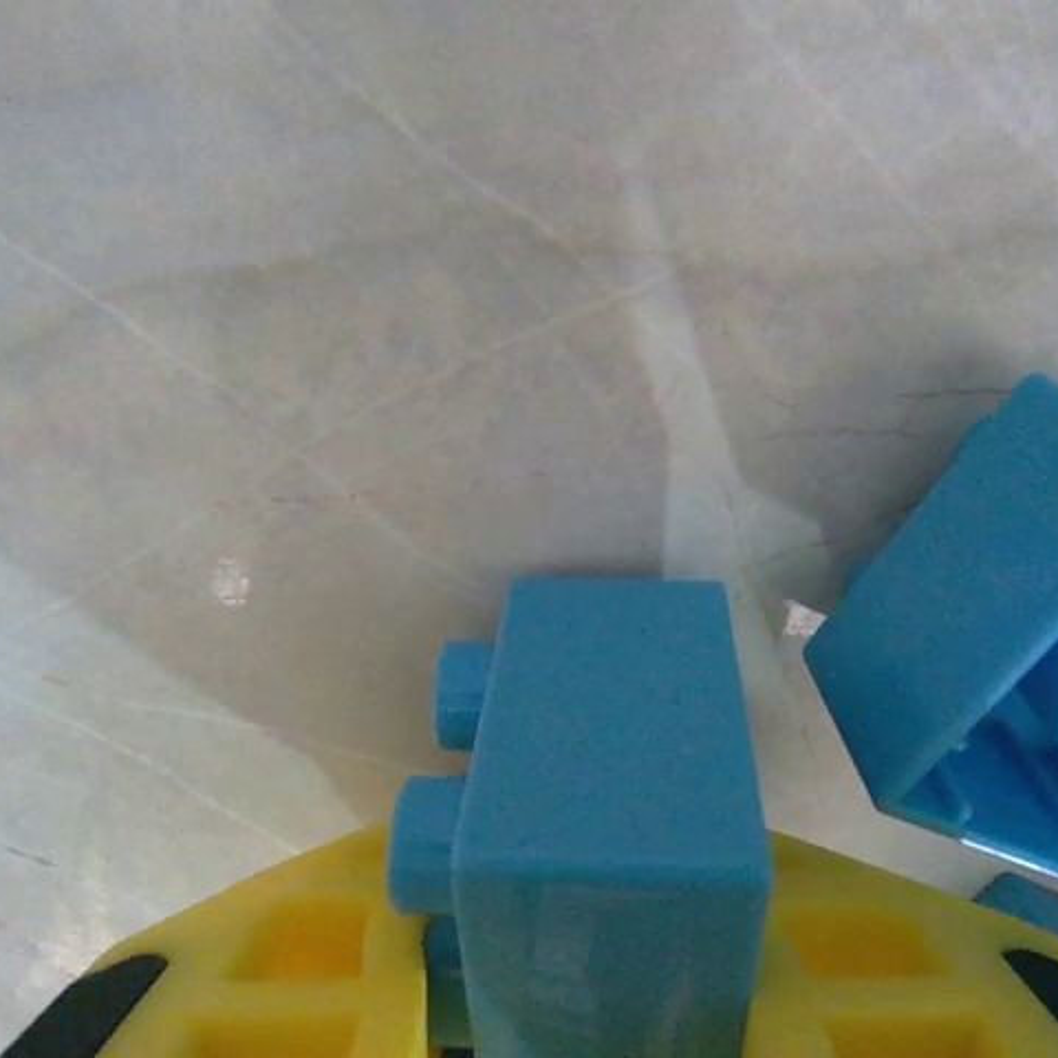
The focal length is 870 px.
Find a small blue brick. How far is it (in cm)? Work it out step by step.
Position in the image: (611, 750)
Edges: (455, 817), (761, 817)
Span in pixels = 761 - 455 = 306 px
Actual span ~ 2.0 cm
Depth = focal length * actual span / span in pixels = 870 * 2.0 / 306 = 5.7 cm
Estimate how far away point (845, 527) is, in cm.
8.0
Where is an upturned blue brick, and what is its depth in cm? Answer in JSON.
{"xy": [1050, 684], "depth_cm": 6.4}
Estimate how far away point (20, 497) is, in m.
0.071
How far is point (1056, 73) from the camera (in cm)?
6.2
